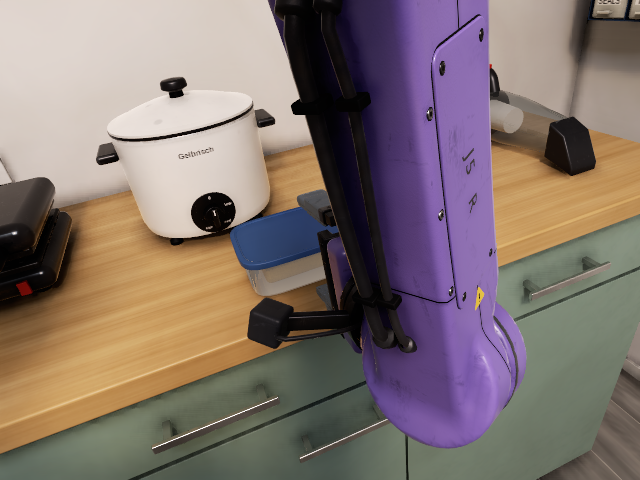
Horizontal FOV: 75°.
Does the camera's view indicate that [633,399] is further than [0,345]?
Yes

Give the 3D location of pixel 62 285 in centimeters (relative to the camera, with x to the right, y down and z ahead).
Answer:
(-40.3, 7.1, 65.7)

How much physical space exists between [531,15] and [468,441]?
4.147 ft

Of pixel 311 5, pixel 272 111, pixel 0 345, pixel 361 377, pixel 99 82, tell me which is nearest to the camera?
pixel 311 5

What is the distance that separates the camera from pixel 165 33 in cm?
84.9

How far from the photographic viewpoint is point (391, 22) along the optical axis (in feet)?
0.37

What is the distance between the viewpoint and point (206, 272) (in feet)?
2.09

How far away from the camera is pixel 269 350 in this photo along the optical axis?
53.2 cm

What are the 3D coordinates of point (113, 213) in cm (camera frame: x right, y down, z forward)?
(-42.4, -5.4, 86.2)

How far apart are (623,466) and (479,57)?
147.2cm

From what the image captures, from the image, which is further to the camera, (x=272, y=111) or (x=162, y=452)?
(x=272, y=111)

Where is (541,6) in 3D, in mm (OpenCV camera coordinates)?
(598, -630, 1134)

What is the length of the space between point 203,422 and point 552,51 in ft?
4.32

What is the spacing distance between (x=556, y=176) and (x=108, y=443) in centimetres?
82.6

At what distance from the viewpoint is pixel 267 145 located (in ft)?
3.39

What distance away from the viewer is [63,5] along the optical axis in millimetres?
771

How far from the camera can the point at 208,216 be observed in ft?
2.21

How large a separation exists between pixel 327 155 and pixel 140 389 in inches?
17.55

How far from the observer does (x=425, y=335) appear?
0.19m

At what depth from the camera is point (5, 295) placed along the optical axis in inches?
24.13

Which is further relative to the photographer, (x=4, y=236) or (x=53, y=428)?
(x=4, y=236)

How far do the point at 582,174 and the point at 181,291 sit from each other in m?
0.71

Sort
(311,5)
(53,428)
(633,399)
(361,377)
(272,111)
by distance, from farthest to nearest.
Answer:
(633,399) → (272,111) → (361,377) → (53,428) → (311,5)
